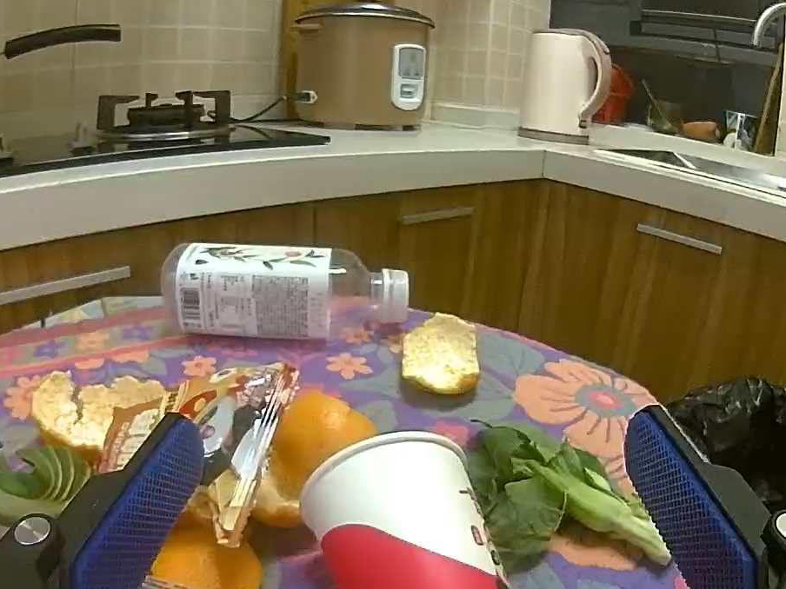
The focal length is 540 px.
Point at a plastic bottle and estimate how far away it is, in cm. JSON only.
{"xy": [220, 287], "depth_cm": 35.9}
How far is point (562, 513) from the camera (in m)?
0.215
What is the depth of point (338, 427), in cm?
24.2
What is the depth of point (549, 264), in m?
0.929
